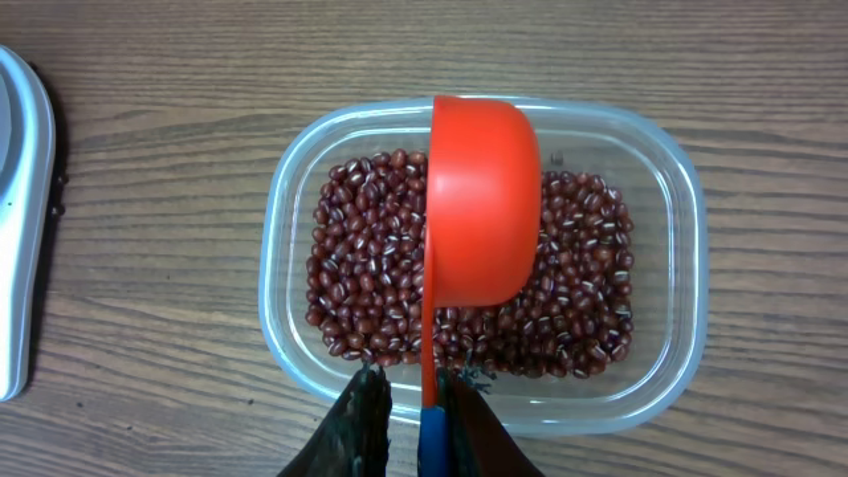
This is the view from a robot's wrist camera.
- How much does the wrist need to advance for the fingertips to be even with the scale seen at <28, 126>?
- Approx. 0.181m.
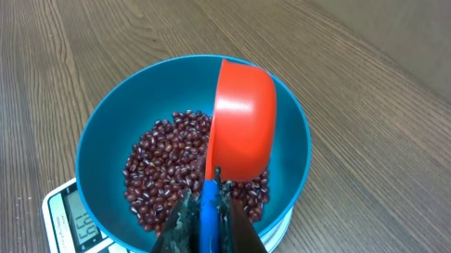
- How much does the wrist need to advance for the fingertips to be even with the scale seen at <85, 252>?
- Approx. 0.104m.
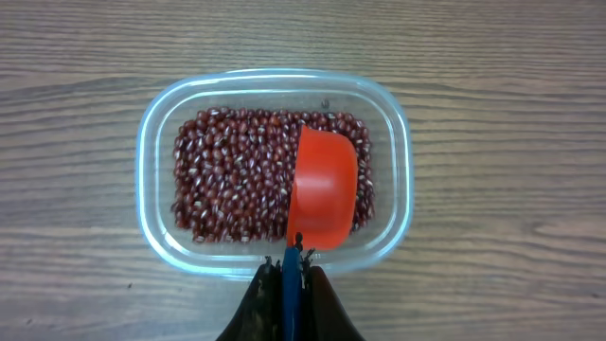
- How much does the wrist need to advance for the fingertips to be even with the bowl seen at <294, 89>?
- Approx. 0.115m.
